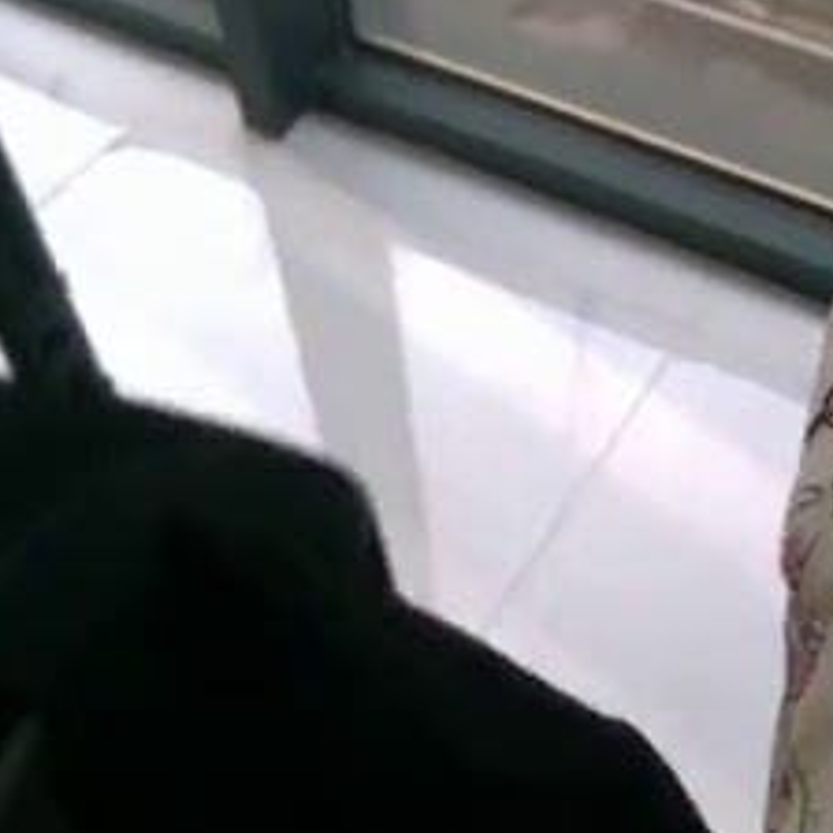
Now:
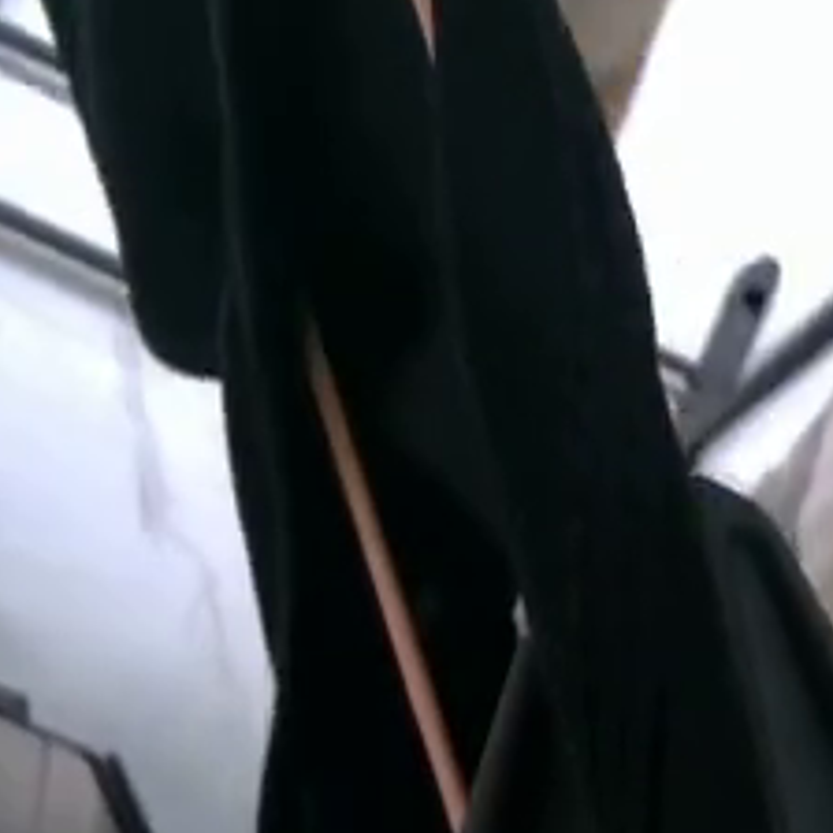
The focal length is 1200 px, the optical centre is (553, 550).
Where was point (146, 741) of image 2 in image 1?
out of view
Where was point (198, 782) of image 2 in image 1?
out of view
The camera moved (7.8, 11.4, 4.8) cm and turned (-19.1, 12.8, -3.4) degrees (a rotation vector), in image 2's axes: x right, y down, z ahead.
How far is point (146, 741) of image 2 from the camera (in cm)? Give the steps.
Match in image 1: out of view, so can't triangulate
Depth ≈ 94.3 cm
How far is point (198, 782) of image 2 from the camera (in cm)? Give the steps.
Match in image 1: out of view, so can't triangulate
Depth ≈ 94.3 cm
